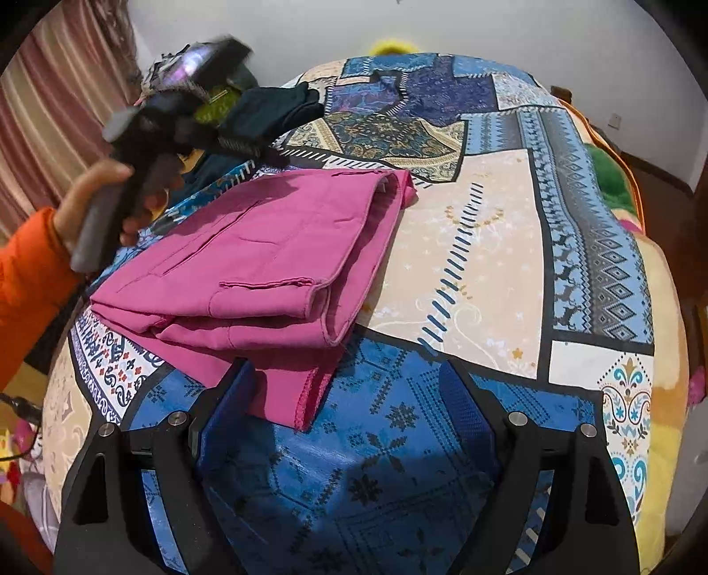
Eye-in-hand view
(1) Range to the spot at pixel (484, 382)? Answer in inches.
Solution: 5 in
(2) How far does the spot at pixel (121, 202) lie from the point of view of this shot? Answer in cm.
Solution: 15 cm
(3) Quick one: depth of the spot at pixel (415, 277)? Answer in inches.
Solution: 7 in
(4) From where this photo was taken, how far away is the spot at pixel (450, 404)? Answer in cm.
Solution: 10 cm
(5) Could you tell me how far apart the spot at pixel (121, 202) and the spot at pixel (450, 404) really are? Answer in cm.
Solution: 25 cm
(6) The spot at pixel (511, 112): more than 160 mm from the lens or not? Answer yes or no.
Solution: Yes
